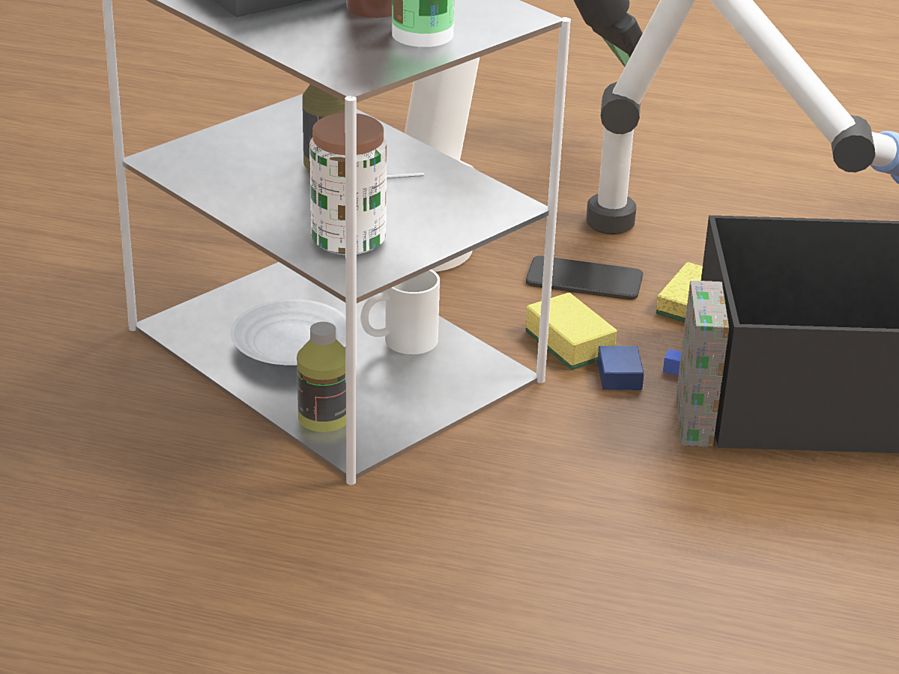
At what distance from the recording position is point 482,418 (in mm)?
2138

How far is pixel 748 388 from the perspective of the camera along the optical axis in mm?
2054

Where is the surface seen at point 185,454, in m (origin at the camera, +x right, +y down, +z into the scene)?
(-0.306, 0.136, 2.060)

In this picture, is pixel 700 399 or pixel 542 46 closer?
pixel 700 399

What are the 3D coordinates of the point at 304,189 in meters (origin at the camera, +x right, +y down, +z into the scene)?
(-0.171, -0.174, 2.097)

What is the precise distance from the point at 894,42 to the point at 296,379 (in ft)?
4.83

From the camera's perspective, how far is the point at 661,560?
1925 mm

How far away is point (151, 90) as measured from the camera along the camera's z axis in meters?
2.88

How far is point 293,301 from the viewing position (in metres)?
2.30

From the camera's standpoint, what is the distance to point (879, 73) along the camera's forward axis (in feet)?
9.89

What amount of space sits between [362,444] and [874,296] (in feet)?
2.31

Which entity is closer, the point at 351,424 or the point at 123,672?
the point at 123,672

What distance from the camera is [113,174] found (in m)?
2.63

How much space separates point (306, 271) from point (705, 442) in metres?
0.52

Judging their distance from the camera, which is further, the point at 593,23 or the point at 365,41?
the point at 593,23

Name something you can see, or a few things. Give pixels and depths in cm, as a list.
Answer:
- block (620,368): 218.9 cm
- box (702,363): 203.8 cm

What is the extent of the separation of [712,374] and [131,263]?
73.6 cm

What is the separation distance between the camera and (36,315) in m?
2.30
